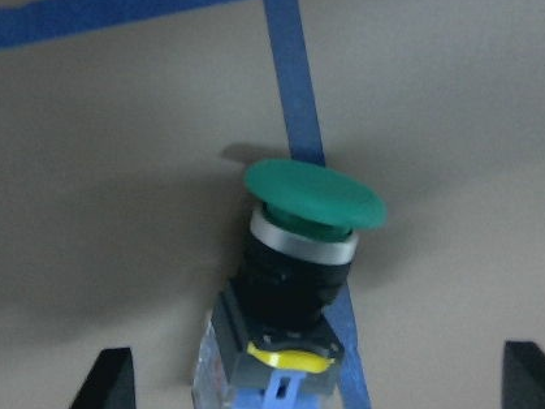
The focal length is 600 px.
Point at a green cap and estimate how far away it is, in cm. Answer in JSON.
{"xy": [312, 201], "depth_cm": 15.4}
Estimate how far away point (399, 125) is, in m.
0.186
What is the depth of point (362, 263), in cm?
19.5
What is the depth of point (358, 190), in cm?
16.6
